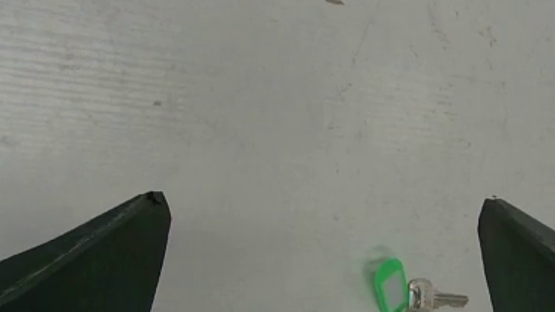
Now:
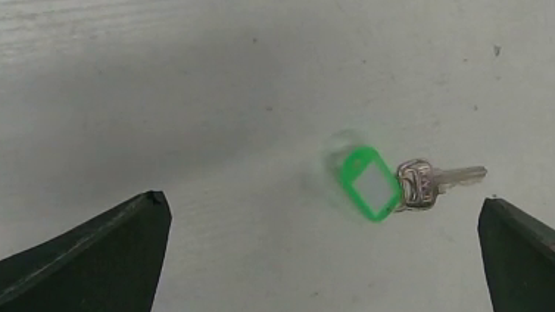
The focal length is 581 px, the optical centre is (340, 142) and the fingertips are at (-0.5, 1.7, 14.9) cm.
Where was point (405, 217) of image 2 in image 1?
out of view
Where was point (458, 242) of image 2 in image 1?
out of view
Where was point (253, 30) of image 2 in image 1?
[337, 164]
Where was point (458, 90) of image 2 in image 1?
[457, 235]
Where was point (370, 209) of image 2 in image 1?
[387, 307]
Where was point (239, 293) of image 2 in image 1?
out of view
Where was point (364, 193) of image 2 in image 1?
[387, 293]
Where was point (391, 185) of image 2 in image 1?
[404, 292]
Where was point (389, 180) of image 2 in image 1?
[404, 288]
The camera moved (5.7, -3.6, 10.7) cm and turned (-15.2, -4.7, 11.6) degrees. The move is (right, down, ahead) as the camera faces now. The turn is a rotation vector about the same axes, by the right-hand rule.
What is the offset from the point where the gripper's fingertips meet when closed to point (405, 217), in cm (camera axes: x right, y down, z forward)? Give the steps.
In image 1: out of view, so can't triangulate
Depth ≈ 28.5 cm
Right of the camera = (x − centre x) × depth ÷ focal length = (405 − 340) × 28.5 ÷ 581 = 3.2 cm
Down from the camera = (y − centre y) × depth ÷ focal length = (217 − 142) × 28.5 ÷ 581 = 3.7 cm
From the fingertips = (right, down, depth) − fingertips = (3.2, 3.7, 28.5) − (-0.5, 1.7, 14.9) = (3.7, 2.0, 13.6) cm
Between the fingers? no
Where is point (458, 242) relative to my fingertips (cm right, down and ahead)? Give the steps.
In image 1: out of view, so can't triangulate
Depth ≈ 30.1 cm
Right of the camera = (x − centre x) × depth ÷ focal length = (458 − 340) × 30.1 ÷ 581 = 6.1 cm
Down from the camera = (y − centre y) × depth ÷ focal length = (242 − 142) × 30.1 ÷ 581 = 5.2 cm
From the fingertips = (right, down, depth) − fingertips = (6.1, 5.2, 30.1) − (-0.5, 1.7, 14.9) = (6.6, 3.5, 15.2) cm
Between the fingers? no
